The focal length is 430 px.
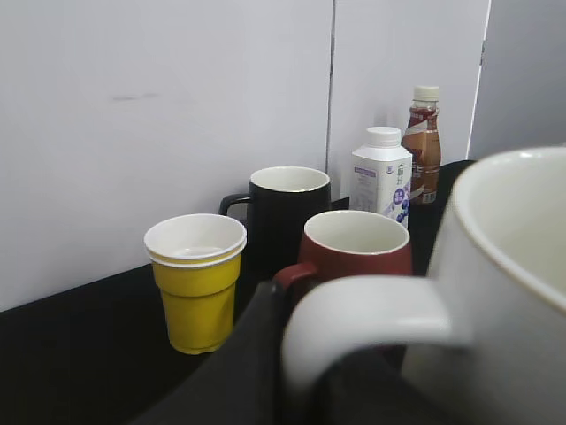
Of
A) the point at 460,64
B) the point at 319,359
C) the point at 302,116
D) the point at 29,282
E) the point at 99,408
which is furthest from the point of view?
the point at 460,64

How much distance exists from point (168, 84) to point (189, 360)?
249mm

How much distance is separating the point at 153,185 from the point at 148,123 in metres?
0.061

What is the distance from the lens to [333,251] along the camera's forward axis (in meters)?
0.306

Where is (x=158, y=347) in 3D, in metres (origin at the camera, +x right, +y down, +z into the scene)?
(-0.092, 0.111, 0.325)

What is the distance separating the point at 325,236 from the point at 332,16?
12.21 inches

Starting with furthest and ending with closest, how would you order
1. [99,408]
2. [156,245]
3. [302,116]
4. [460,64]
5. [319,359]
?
[460,64], [302,116], [156,245], [99,408], [319,359]

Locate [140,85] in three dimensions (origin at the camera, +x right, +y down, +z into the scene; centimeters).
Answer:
(-13.0, -10.2, 39.7)

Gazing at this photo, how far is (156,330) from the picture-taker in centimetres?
34.2

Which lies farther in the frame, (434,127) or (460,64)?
(460,64)

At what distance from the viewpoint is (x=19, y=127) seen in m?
0.342

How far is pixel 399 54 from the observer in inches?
25.42

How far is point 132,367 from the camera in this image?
11.97 inches

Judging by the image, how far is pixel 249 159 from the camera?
504mm

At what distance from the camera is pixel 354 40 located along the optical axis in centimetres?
57.2

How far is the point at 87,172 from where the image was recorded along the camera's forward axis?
0.384 meters

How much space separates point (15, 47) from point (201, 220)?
0.188 meters

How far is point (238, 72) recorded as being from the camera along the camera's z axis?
0.464 metres

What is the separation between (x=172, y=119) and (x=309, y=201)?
0.156 meters

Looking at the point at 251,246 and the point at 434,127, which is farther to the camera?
the point at 434,127

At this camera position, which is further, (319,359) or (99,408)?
(99,408)

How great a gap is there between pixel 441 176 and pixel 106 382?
0.625m

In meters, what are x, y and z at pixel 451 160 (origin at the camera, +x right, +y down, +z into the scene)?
(0.324, -0.071, 0.841)
